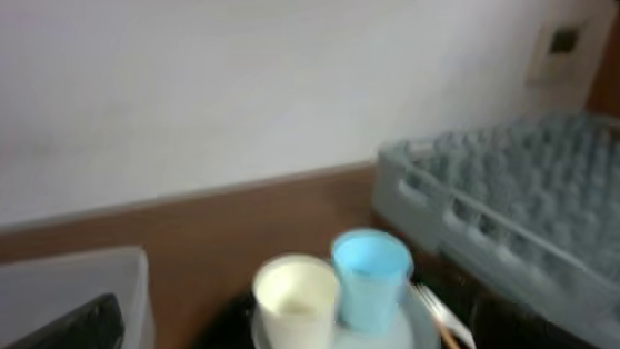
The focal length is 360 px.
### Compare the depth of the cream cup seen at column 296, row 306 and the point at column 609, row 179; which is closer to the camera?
the cream cup seen at column 296, row 306

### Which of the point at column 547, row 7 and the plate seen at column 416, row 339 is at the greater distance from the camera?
the point at column 547, row 7

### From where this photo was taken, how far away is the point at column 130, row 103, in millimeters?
approximately 566mm

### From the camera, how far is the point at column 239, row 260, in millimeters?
approximately 496mm

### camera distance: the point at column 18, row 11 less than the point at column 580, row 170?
yep

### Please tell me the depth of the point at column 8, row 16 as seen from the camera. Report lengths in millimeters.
approximately 466mm

